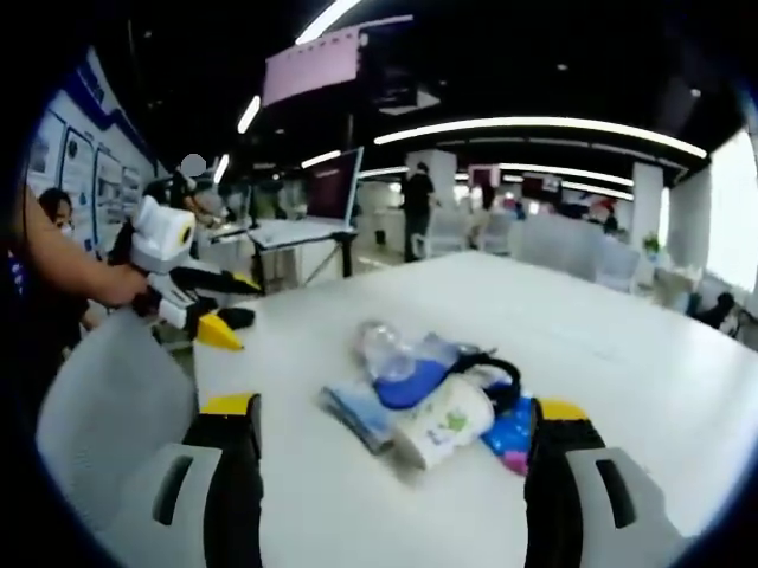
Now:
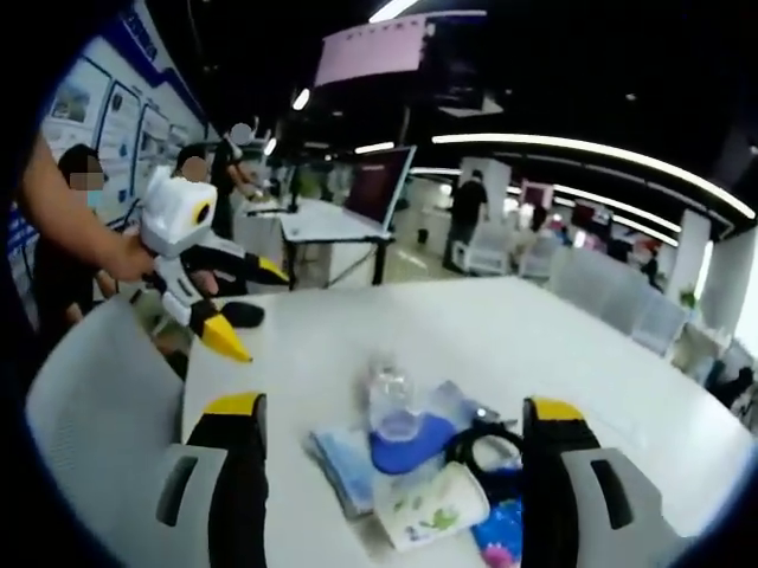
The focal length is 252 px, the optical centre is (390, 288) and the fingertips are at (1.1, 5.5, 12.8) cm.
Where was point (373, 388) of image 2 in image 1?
[367, 347]
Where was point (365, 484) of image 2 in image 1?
[381, 420]
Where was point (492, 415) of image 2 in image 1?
[473, 349]
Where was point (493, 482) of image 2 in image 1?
[490, 394]
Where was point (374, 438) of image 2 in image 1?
[378, 385]
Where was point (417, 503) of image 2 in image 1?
[429, 408]
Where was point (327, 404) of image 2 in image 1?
[329, 369]
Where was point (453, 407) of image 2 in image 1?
[439, 351]
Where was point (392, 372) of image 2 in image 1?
[380, 325]
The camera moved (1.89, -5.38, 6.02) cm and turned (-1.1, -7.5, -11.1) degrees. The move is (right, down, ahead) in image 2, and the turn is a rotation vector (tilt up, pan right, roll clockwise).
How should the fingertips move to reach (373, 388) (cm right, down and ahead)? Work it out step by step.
Same point in image 1: (367, 347)
Lens distortion: too large to triangulate
Estimated depth ≈ 28.2 cm
Right of the camera ≈ -2.0 cm
Down from the camera ≈ 12.0 cm
Offset = (right, down, depth) - fingertips = (-2.0, 12.0, 28.2) - (1.1, 5.5, 12.8) = (-3.1, 6.5, 15.4) cm
Between the fingers? no
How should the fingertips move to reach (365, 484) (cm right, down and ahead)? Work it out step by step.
Same point in image 1: (381, 420)
Lens distortion: too large to triangulate
Estimated depth ≈ 18.9 cm
Right of the camera ≈ -2.4 cm
Down from the camera ≈ 19.2 cm
Offset = (right, down, depth) - fingertips = (-2.4, 19.2, 18.9) - (1.1, 5.5, 12.8) = (-3.5, 13.7, 6.1) cm
Between the fingers? no
